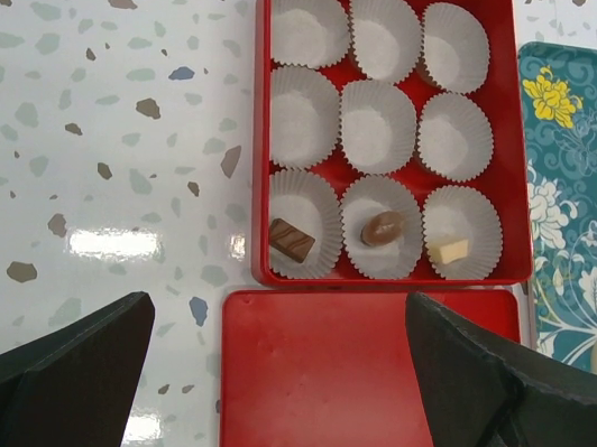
| z offset point (343, 6) from point (422, 383) | 249 mm |
| z offset point (380, 129) from point (425, 400) | 244 mm |
| measured depth of point (135, 137) | 330 mm |
| range to point (483, 300) | 371 mm |
| depth to point (124, 90) | 333 mm |
| measured distance point (343, 6) to point (380, 129) | 113 mm |
